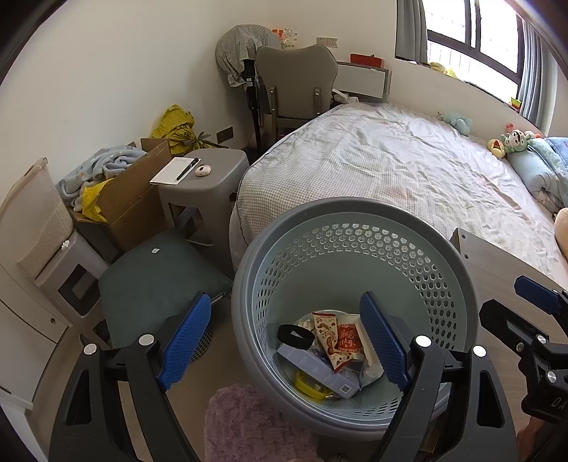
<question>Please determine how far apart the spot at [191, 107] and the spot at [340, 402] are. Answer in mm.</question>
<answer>1480</answer>
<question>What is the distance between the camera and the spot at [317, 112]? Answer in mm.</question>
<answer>1101</answer>
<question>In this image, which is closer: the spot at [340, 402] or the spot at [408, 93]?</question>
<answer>spot at [340, 402]</answer>
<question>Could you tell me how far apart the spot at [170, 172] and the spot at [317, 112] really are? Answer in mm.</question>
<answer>890</answer>
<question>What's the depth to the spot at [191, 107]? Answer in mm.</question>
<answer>1050</answer>
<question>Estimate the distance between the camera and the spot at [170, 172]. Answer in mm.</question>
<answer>673</answer>
